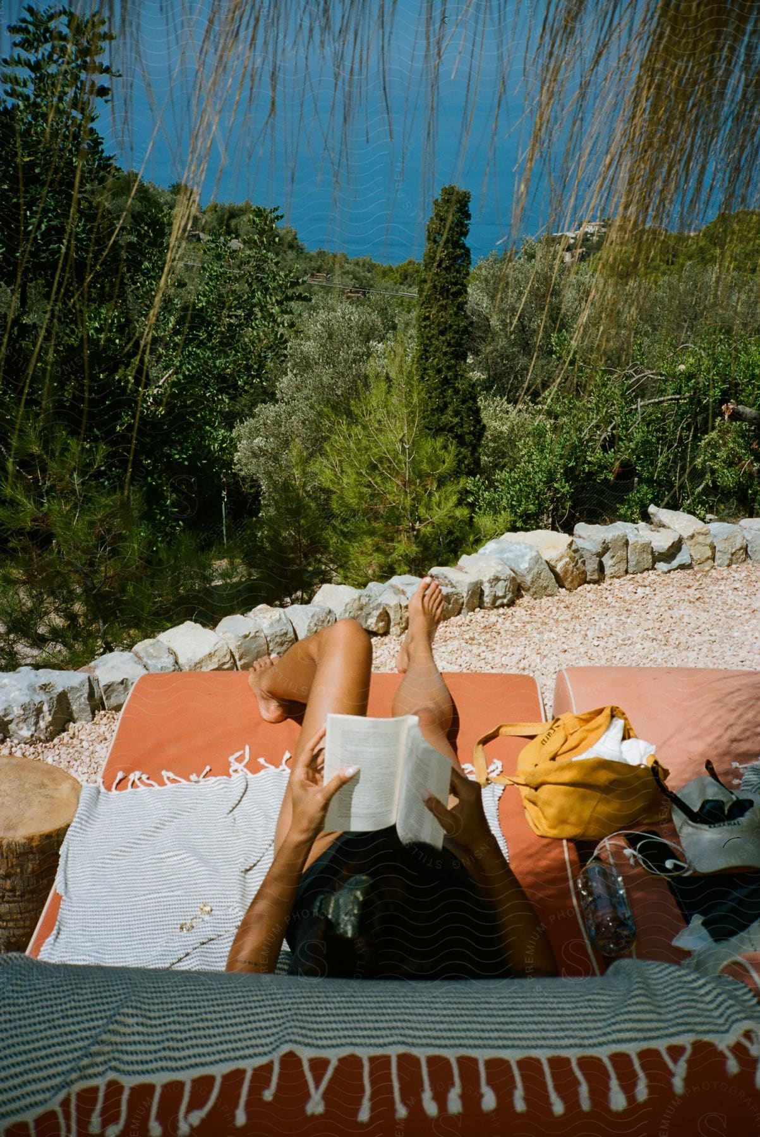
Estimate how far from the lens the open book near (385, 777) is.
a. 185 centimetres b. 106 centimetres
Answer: a
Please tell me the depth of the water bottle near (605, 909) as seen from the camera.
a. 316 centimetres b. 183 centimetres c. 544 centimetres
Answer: b
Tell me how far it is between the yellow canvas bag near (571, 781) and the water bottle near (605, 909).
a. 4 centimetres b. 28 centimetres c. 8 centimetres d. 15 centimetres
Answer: b
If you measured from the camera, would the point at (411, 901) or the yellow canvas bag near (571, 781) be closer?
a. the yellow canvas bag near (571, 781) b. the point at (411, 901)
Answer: b
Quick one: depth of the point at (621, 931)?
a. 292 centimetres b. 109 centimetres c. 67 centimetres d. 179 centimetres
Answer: d
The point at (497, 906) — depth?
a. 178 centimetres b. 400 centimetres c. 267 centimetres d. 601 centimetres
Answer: a
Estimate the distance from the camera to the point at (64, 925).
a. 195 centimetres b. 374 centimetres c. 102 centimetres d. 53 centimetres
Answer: a
